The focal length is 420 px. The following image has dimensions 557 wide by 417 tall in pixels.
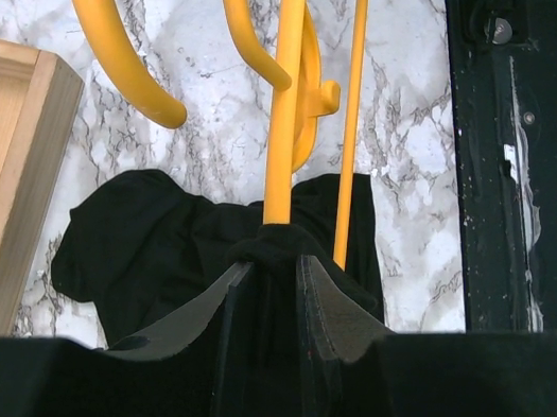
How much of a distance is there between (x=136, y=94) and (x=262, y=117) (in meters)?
0.331

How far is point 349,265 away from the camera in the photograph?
37.5 centimetres

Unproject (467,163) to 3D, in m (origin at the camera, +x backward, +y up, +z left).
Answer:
(-0.410, 0.045, -0.190)

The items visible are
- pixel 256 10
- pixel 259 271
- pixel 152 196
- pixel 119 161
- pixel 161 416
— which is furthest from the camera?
pixel 256 10

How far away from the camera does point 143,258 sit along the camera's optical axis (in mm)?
352

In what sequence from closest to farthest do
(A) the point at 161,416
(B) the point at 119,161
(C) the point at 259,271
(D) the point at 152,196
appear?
(A) the point at 161,416
(C) the point at 259,271
(D) the point at 152,196
(B) the point at 119,161

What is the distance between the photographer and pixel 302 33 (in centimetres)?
14.9

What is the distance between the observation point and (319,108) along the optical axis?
15.6 cm

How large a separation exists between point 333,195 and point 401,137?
0.320ft

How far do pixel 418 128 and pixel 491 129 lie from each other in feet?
0.257

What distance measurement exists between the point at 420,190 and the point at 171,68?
10.65 inches

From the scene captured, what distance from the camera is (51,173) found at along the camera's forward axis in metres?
0.377

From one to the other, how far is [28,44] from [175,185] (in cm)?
20.5

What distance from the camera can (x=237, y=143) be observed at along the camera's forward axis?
401mm

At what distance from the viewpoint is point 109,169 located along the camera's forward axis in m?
0.391

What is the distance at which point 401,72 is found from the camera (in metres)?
0.419

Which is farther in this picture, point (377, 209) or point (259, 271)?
point (377, 209)

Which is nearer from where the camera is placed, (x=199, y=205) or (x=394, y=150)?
(x=199, y=205)

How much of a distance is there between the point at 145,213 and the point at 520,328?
0.363 meters

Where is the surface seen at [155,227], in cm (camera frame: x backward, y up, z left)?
(-35.2, -1.6, 10.3)

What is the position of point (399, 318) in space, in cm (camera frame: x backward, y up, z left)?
(-38.4, -10.3, -11.4)

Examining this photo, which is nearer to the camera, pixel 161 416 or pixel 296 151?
pixel 161 416

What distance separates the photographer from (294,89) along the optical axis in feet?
0.474
